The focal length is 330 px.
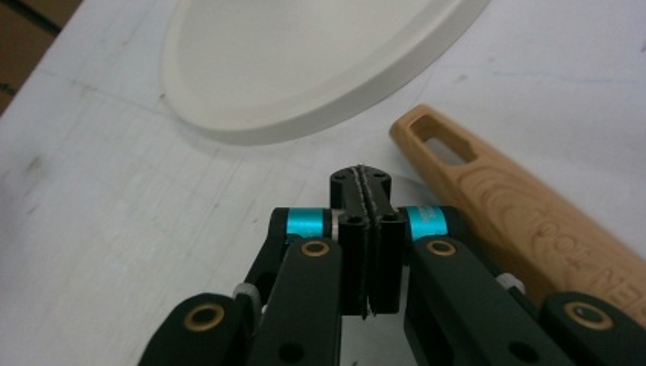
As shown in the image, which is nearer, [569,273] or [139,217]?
[569,273]

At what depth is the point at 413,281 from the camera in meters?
0.069

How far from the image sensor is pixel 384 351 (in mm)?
91

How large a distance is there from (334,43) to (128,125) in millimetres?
160

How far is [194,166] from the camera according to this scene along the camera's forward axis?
0.543ft

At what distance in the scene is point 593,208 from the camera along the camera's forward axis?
0.266 ft

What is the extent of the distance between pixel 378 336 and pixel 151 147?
166 mm

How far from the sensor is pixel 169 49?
204 mm

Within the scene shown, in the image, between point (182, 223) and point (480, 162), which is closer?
point (480, 162)

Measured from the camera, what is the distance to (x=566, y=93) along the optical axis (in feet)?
0.310

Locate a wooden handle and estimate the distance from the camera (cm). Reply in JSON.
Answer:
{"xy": [508, 203], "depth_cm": 8.1}

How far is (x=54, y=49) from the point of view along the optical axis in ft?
1.262

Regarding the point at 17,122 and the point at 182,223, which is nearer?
the point at 182,223

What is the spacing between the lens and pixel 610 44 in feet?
0.308

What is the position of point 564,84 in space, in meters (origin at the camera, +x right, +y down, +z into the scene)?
(0.070, -0.029, 0.096)

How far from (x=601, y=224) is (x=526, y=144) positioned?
28 mm

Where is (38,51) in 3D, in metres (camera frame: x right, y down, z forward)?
(-1.270, -0.589, 1.473)

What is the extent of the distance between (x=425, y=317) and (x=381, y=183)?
3.6cm
